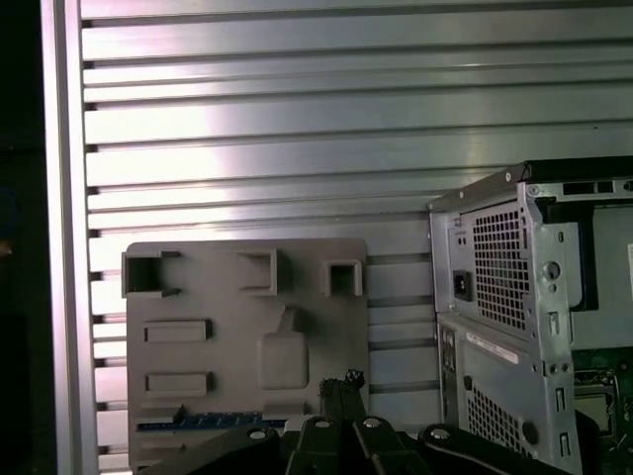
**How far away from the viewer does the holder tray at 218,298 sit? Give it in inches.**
13.9

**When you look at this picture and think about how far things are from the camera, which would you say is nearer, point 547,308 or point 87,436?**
point 547,308

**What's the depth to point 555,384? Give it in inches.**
7.6

